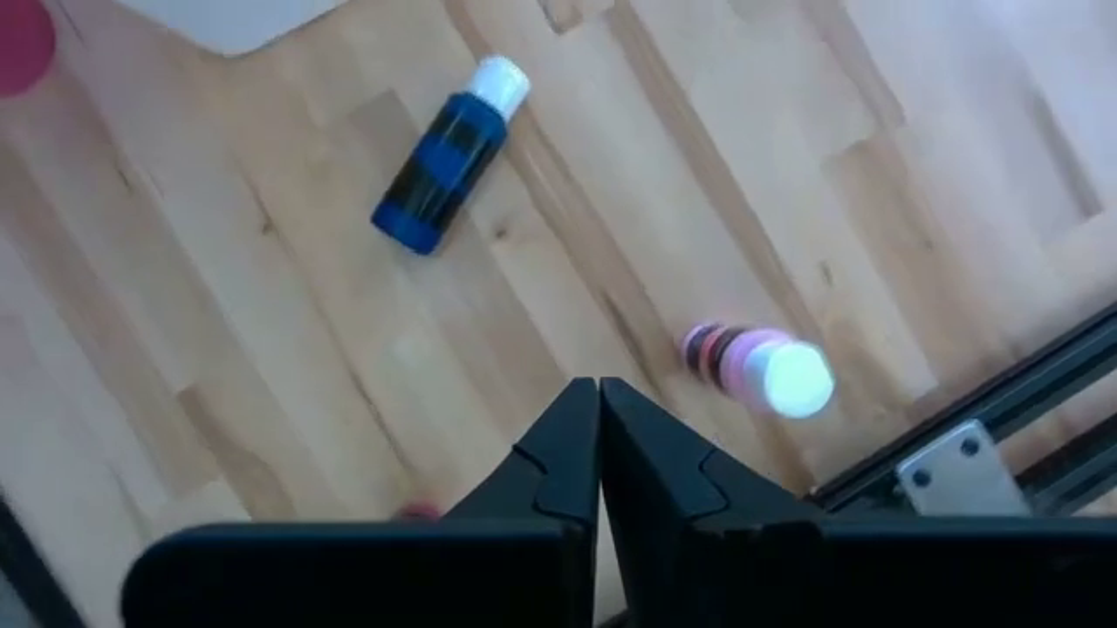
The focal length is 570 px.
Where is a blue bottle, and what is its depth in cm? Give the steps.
Location: (463, 138)
Opposite edges: (398, 239), (511, 63)
Size in the image = √((511 − 398)² + (239 − 63)²) = 209 px
Real size ≈ 9.9 cm
Distance = focal length × real size / size in the image = 570 × 9.9 / 209 = 27.0 cm
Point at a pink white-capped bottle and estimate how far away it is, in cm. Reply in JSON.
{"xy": [765, 367], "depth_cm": 20.6}
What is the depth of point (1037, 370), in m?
0.298
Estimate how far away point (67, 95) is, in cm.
28.3
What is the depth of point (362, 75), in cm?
29.1
